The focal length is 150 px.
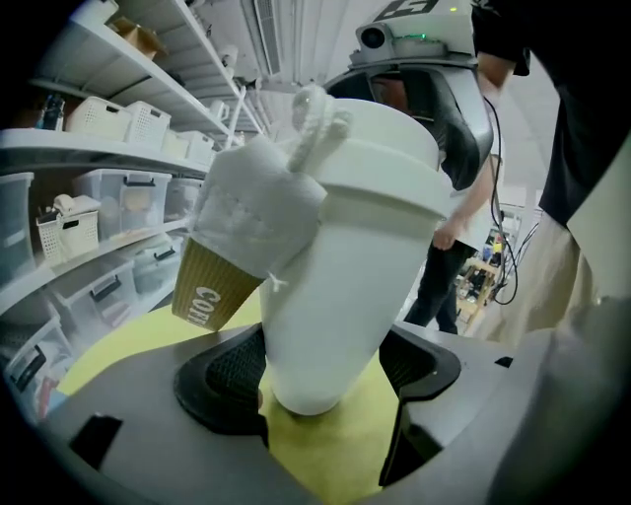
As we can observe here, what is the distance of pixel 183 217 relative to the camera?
0.874 metres

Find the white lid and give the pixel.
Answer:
(381, 158)

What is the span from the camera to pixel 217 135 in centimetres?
113.7

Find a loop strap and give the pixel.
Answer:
[315, 124]
